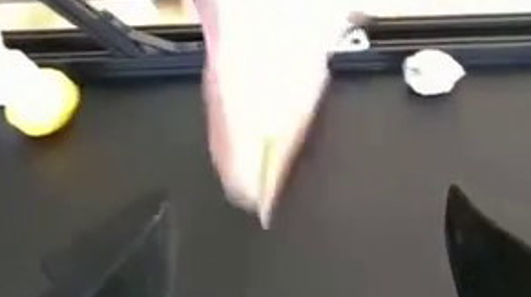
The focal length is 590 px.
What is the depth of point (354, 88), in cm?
54.3
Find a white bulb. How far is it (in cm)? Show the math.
Position in the image: (435, 71)
Edges: (414, 55), (449, 90)
Size in the image = √((449 − 414)² + (90 − 55)²) = 49 px
Actual size ≈ 4.4 cm
Depth = focal length × actual size ÷ size in the image = 590 × 4.4 ÷ 49 = 53.0 cm
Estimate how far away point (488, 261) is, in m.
0.09
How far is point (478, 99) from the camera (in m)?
0.52
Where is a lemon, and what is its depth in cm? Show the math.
Position in the image: (41, 110)
Edges: (19, 129), (71, 78)
Size in the image = √((71 − 19)² + (129 − 78)²) = 73 px
Actual size ≈ 6.1 cm
Depth = focal length × actual size ÷ size in the image = 590 × 6.1 ÷ 73 = 49.3 cm
